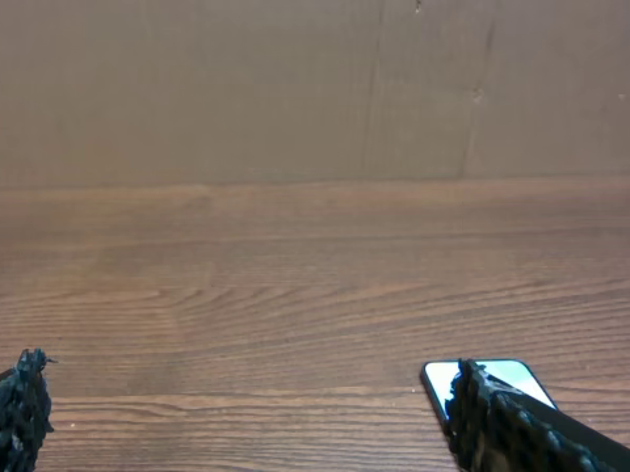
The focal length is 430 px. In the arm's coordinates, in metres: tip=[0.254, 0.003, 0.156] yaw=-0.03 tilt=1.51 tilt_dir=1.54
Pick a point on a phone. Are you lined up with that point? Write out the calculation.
Phone: at (508, 369)
Where the gripper would land, going straight down: below the image
Error right in the image ≈ 0.182 m
Error up in the image ≈ 0.152 m
Image right, in the arm's axes = (cos(yaw), sin(yaw)) = (cos(-0.03), sin(-0.03)) = (1.000, -0.030)
Image up, in the arm's axes = (-sin(yaw), cos(yaw)) = (0.030, 1.000)
Move = error right × image right + error up × image up = 0.182 × (1.000, -0.030) + 0.152 × (0.030, 1.000) = (0.187, 0.147) m
Goal = tip + move = (0.254, 0.003) + (0.187, 0.147) = (0.441, 0.150) m
Distance to move = √(0.187² + 0.147²) = 0.238 m
Lined up (within 0.02 m)? 0.238 ≥ 0.02, so no
